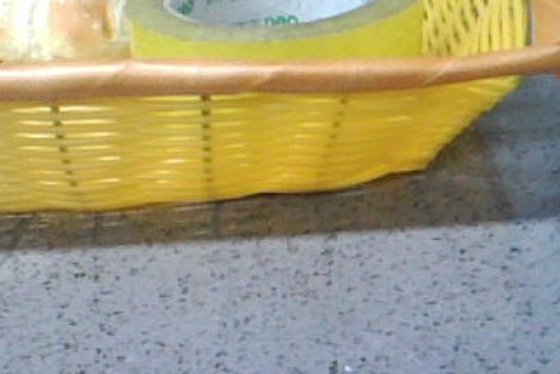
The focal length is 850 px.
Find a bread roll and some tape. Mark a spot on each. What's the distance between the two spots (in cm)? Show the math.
Bread roll: pixel (35, 9), depth ≈ 38.3 cm
Tape: pixel (272, 7), depth ≈ 36.3 cm
Offset in the image plane ≈ 10.5 cm
Depth offset = 38.3 − 36.3 = 2.0 cm
Distance = √(offset in the image plane² + depth offset²) = √(10.5² + 2.0²) = 10.7 cm
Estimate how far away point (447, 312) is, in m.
0.239
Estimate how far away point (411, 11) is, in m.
0.296
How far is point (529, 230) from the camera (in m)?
0.271
